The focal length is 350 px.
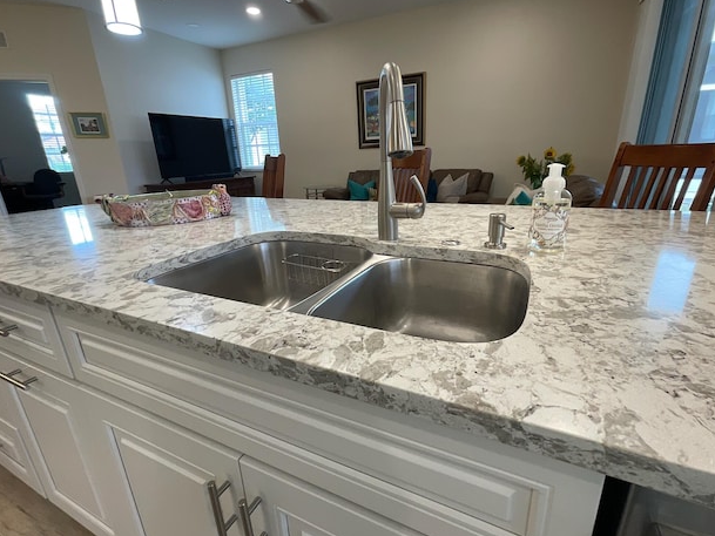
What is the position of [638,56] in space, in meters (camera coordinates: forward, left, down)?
(3.07, -2.51, -1.89)

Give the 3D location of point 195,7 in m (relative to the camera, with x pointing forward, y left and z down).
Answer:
(3.73, 1.71, -2.75)

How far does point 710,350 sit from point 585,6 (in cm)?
446

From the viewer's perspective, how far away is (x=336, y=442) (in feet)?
1.57

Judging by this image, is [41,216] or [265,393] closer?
[265,393]

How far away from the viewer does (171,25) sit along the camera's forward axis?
4.22 meters

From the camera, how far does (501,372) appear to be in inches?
15.7

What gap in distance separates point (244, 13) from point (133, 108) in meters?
1.73

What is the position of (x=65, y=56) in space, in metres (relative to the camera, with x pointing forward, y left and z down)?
(3.73, 3.07, -2.22)

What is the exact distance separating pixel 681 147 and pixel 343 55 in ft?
14.0

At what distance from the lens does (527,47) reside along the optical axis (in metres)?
3.73

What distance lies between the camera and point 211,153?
198 inches

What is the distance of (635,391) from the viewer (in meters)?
0.35

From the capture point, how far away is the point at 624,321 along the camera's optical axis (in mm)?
491

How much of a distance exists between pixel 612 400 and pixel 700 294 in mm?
389

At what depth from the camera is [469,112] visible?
13.7 feet

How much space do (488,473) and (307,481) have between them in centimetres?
28

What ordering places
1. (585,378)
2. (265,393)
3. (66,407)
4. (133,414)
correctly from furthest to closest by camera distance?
1. (66,407)
2. (133,414)
3. (265,393)
4. (585,378)

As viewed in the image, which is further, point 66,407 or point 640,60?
point 640,60

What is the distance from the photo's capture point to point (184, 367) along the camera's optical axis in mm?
593

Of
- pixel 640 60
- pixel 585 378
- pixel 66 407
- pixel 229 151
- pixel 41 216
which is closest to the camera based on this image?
pixel 585 378

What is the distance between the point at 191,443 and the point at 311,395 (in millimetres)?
334

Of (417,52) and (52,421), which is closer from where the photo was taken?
(52,421)
